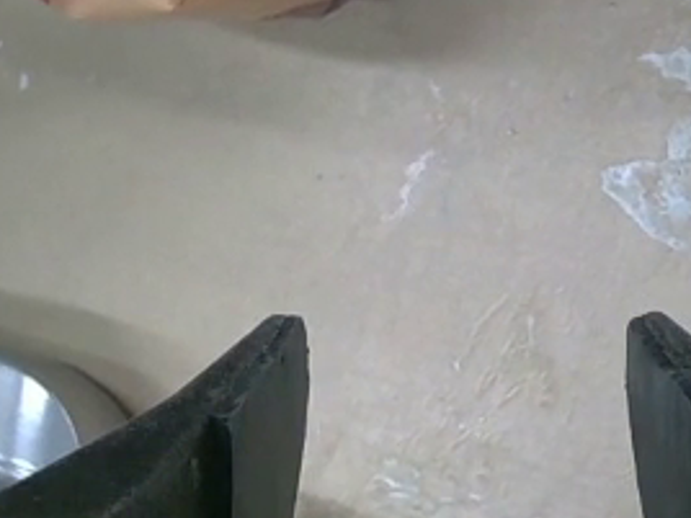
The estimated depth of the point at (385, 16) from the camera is 33.7 centimetres.
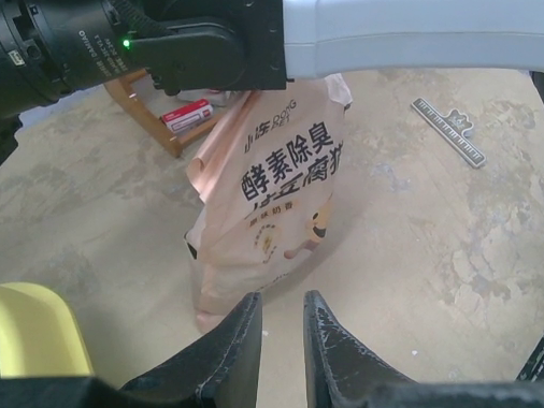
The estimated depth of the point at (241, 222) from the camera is 33.3 centimetres.
